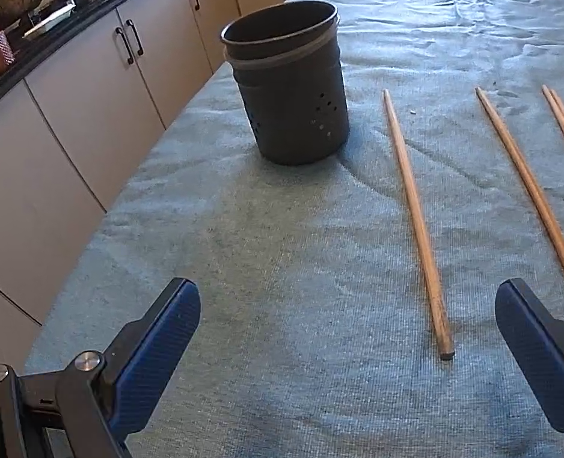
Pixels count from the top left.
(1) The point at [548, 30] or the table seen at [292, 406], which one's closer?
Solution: the table seen at [292, 406]
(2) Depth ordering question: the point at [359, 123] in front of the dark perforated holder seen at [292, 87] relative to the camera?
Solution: no
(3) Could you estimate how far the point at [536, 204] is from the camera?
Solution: 19.6 cm
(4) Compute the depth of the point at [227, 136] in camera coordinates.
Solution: 31.4 cm
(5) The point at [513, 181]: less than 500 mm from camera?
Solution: yes
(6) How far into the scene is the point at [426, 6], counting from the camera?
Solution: 43.9 cm
